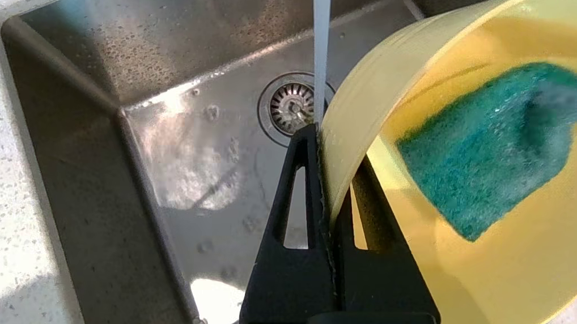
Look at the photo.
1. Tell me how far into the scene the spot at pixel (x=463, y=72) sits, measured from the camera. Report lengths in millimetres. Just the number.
139
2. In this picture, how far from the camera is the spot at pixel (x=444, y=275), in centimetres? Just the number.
15.7
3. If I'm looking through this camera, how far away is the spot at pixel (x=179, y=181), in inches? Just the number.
19.0
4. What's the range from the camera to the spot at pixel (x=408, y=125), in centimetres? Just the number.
15.4
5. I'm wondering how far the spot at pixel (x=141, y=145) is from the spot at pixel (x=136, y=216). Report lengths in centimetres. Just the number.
11.7
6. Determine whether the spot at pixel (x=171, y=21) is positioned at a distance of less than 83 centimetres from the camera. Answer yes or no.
yes
